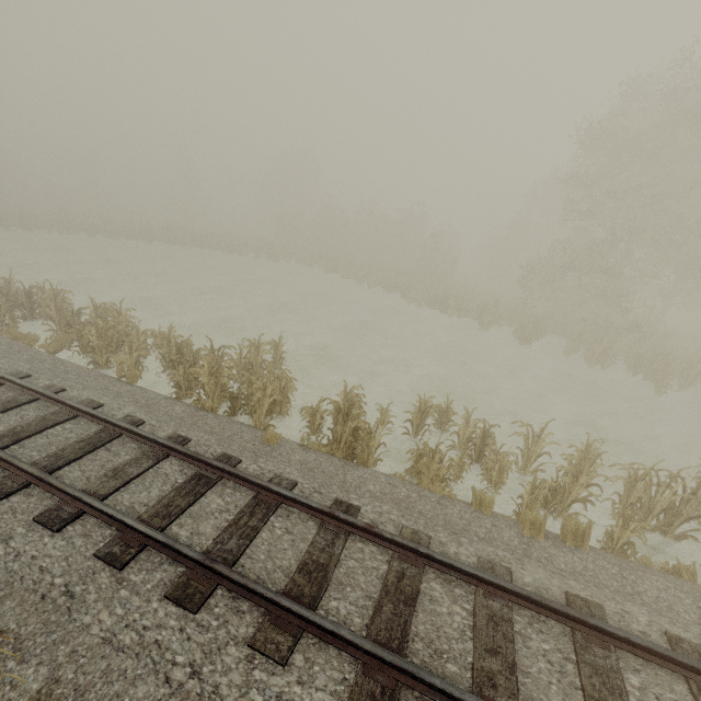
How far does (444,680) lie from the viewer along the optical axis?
3721 millimetres

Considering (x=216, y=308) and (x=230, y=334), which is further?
(x=216, y=308)

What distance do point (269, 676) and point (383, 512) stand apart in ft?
9.20

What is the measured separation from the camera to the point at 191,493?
5805 millimetres

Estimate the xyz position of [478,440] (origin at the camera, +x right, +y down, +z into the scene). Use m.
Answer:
(3.09, 2.19, 8.50)

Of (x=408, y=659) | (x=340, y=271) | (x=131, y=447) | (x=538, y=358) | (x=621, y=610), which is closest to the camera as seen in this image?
(x=408, y=659)

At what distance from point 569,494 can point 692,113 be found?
62.7ft

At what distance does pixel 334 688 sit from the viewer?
373 centimetres

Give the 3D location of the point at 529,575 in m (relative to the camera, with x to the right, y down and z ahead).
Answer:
(2.70, 3.40, 5.29)

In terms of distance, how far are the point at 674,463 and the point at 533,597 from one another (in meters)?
9.43

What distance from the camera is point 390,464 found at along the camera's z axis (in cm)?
901

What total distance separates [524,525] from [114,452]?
762 centimetres

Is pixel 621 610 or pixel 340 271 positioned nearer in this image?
pixel 621 610

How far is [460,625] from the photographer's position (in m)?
4.48

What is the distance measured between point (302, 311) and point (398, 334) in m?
6.25

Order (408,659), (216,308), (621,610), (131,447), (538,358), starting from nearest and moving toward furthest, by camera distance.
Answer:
(408,659), (621,610), (131,447), (538,358), (216,308)

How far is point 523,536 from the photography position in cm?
617

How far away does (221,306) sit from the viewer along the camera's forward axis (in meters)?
20.5

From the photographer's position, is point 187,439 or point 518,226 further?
point 518,226

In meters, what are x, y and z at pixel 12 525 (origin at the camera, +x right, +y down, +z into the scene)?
(-4.77, 2.47, 4.95)

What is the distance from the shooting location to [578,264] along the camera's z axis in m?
19.6

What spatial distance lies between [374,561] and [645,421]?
13.2 m

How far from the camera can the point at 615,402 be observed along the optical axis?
14.2 meters
